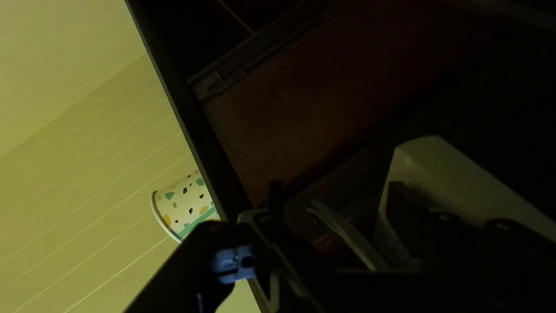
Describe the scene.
The view is tilted and mostly very dark, with a brownish surface and a pale blocky object in the shadows. On the left is a yellowish, lined surface with a speckled cup at the edge of the dark area. Dark gripper parts with a blue piece show along the bottom.
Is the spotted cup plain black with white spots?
No, the cup is pale with multicoloured spots.
Would you say pixel (329, 120) or pixel (282, 258) is farther from the camera?
Pixel (329, 120) is further.
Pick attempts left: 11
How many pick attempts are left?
There are 11 pick attempts left.
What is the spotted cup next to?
The edge of the dark area
Depth estimate for pixel (440, 41), please. Use meters.
Depth: 0.247 m.
I want to know how far the thick pale block seen at (456, 178) is from the camera. Use meters.
The camera is 0.133 m from the thick pale block seen at (456, 178).
what's the real distance pixel (66, 258) to the thick pale block seen at (456, 178)
Use meters.
I get 0.809 m.
